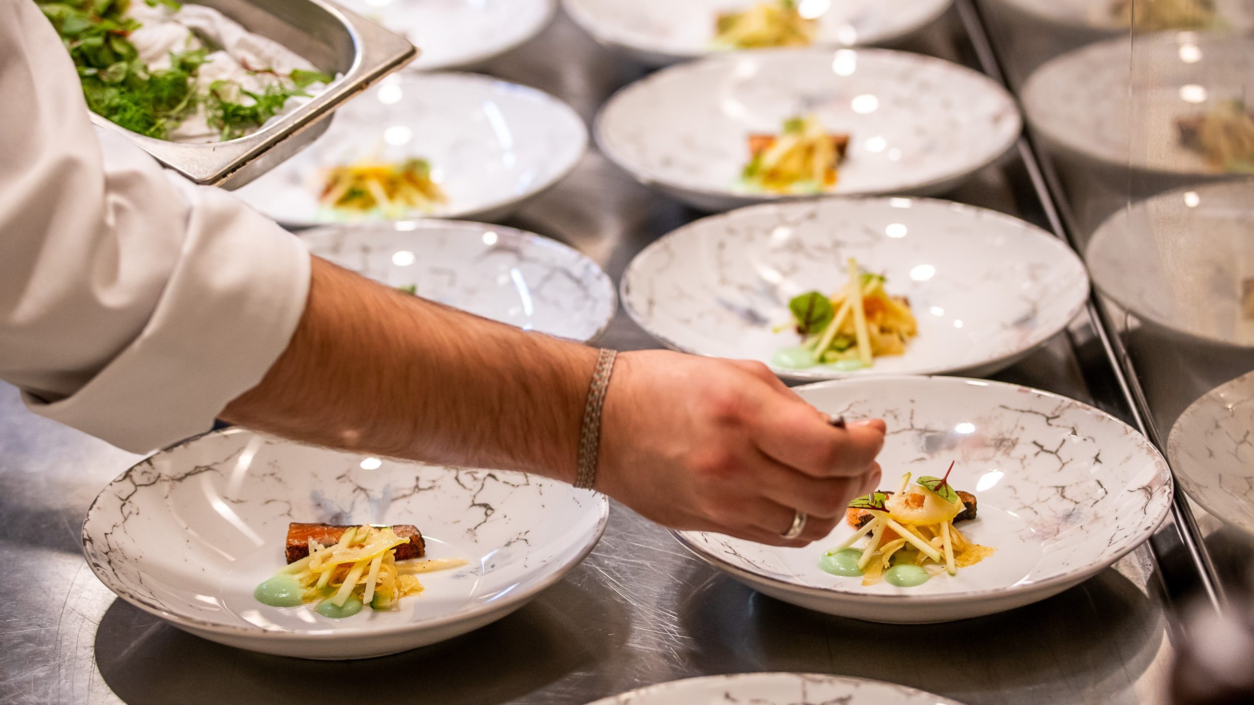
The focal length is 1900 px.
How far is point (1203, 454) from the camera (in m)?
0.908
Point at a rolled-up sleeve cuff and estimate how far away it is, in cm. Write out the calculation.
Location: (198, 331)
Endpoints: (111, 442), (281, 228)
Apparent size = √((281 − 111)² + (442 − 228)²) = 273 px
Actual size ≈ 11.2 cm
Depth = focal length × actual size / apparent size = 1900 × 11.2 / 273 = 77.9 cm
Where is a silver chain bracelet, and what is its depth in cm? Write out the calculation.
Location: (593, 420)
Endpoints: (582, 488), (606, 349)
Apparent size = √((606 − 582)² + (488 − 349)²) = 141 px
Actual size ≈ 6.3 cm
Depth = focal length × actual size / apparent size = 1900 × 6.3 / 141 = 84.9 cm
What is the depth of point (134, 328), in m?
0.764
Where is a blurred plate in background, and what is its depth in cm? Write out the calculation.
Location: (893, 238)
Endpoints: (622, 280), (1085, 284)
Apparent size = √((1085 − 622)² + (284 − 280)²) = 463 px
Actual size ≈ 29.6 cm
Depth = focal length × actual size / apparent size = 1900 × 29.6 / 463 = 121.5 cm
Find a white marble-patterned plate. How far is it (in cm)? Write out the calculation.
Location: (271, 482)
Endpoints: (83, 535), (595, 542)
Apparent size = √((595 − 83)² + (542 − 535)²) = 512 px
Actual size ≈ 25.9 cm
Depth = focal length × actual size / apparent size = 1900 × 25.9 / 512 = 96.1 cm
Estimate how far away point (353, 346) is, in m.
0.806
